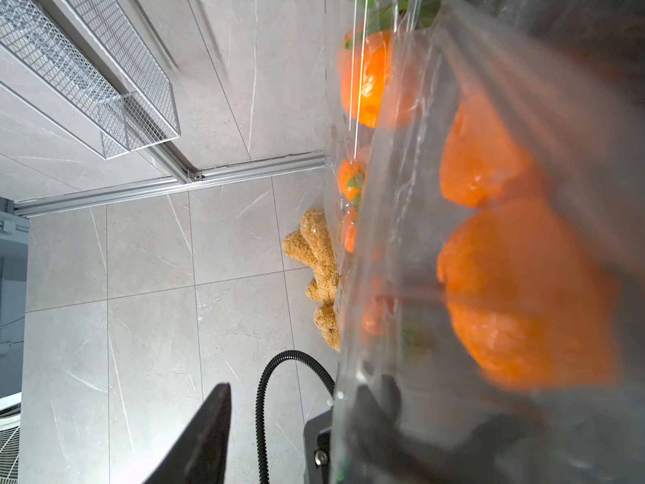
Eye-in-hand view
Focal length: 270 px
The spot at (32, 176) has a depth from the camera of 61 centimetres.
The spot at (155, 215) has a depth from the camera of 75 centimetres.
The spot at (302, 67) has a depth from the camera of 48 centimetres.
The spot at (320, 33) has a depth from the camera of 42 centimetres.
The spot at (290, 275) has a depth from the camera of 73 centimetres.
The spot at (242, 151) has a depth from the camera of 70 centimetres.
